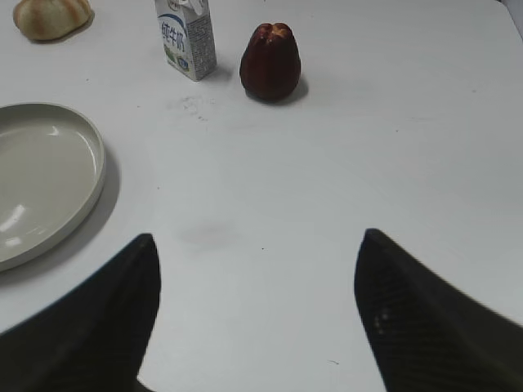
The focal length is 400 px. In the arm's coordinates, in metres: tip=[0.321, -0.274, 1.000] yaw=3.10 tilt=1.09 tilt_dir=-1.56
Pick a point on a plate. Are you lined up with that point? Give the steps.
Plate: pixel (42, 180)
Going straight down, the gripper lands: below the picture
Gap right in the picture ≈ -0.242 m
Gap up in the picture ≈ 0.210 m
Picture right, in the arm's axes = (cos(yaw), sin(yaw)) = (cos(3.10), sin(3.10)) = (-0.999, 0.042)
Picture up, in the arm's axes = (-sin(yaw), cos(yaw)) = (-0.042, -0.999)
Move = gap right · picture right + gap up · picture up = -0.242 · (-0.999, 0.042) + 0.210 · (-0.042, -0.999) = (0.233, -0.220) m
Target = tip + move = (0.321, -0.274) + (0.233, -0.220) = (0.554, -0.494) m
Length of the move = √(0.233² + (-0.220)²) = 0.320 m
Lined up (within 0.02 m)? 0.320 ≥ 0.02, so no
